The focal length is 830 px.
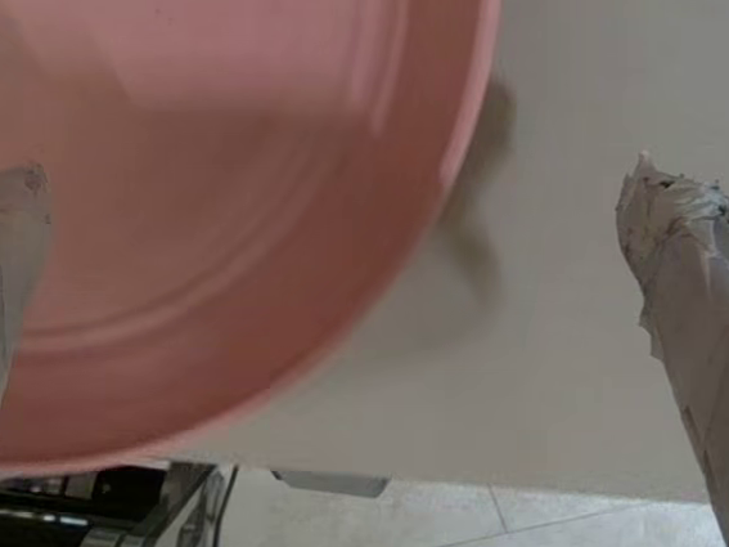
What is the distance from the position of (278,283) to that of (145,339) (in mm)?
35

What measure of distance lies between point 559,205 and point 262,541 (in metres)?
1.503

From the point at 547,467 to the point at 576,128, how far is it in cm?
8.0

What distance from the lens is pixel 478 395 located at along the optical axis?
0.179 m

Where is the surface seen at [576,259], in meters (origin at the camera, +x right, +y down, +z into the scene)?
(0.040, -0.003, 0.163)

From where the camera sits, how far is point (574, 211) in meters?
0.158

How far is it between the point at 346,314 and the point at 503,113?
4.5cm

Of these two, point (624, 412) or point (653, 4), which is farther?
point (624, 412)

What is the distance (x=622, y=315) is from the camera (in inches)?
6.64

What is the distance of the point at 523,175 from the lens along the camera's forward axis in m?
0.154

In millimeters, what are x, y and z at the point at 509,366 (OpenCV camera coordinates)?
(30, 19, 175)

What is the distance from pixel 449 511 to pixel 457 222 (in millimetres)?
1407

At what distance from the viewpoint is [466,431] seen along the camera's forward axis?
18.5 cm

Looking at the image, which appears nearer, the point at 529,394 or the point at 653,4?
the point at 653,4

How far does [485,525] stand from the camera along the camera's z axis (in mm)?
1507

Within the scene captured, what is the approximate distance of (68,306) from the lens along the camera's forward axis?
177 mm

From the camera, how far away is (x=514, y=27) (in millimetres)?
140

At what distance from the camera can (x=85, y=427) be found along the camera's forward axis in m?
0.171

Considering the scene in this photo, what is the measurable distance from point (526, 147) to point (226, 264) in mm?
63

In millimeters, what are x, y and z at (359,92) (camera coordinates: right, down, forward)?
(-1, -33, 151)
